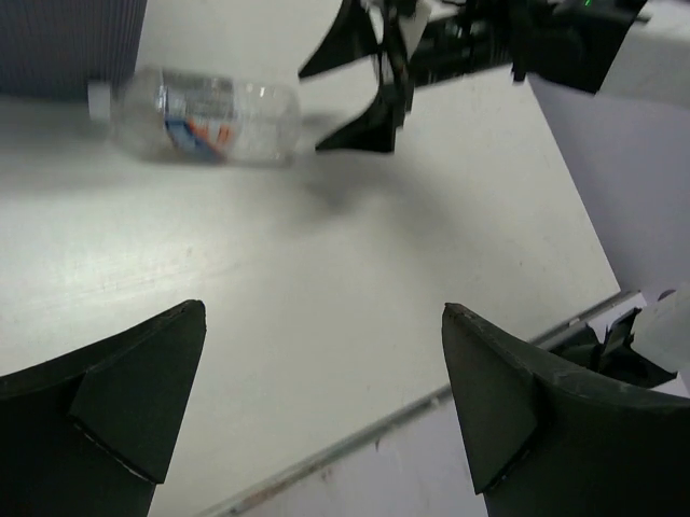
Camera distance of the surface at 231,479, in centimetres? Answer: 37.2
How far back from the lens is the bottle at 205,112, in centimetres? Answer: 39.0
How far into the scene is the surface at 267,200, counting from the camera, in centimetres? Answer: 46.4
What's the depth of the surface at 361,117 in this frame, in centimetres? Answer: 38.0
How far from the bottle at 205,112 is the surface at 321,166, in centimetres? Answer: 16.1
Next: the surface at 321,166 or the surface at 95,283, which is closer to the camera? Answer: surface at 95,283
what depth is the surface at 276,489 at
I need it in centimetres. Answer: 38.6
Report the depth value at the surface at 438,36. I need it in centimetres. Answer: 35.9
